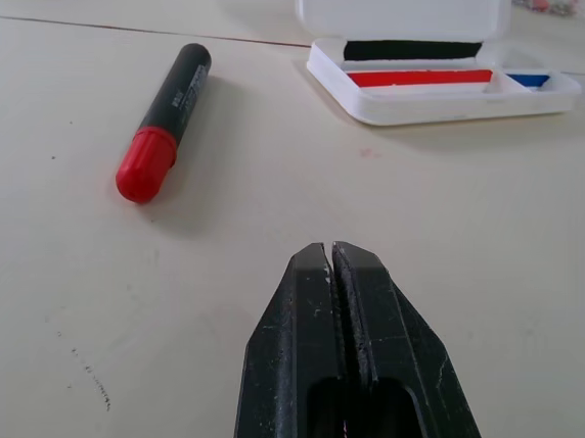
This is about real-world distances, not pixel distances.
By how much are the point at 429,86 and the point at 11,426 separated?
277 mm

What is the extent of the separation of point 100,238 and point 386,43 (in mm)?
246

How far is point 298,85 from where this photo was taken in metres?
0.254

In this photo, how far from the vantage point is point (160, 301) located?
0.413ft

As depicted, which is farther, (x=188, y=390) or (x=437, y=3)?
(x=437, y=3)

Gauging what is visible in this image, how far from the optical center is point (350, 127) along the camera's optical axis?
0.228m

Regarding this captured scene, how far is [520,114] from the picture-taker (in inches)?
10.96

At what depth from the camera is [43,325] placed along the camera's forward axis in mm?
113

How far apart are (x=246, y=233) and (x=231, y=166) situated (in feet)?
0.133

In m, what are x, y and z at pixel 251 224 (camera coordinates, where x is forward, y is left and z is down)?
(0.158, 0.016, 0.002)

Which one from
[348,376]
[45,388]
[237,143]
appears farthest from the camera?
[237,143]

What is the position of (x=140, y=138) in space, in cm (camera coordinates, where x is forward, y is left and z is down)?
(16.2, 6.1, -3.2)

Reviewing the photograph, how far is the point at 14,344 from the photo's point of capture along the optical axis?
10.8cm

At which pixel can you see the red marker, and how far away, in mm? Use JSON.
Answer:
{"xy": [162, 122], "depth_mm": 170}

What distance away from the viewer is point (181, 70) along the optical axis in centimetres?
20.3

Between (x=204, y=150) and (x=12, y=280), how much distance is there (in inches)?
3.67

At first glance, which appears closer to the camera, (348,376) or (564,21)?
(348,376)

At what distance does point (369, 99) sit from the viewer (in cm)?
21.9
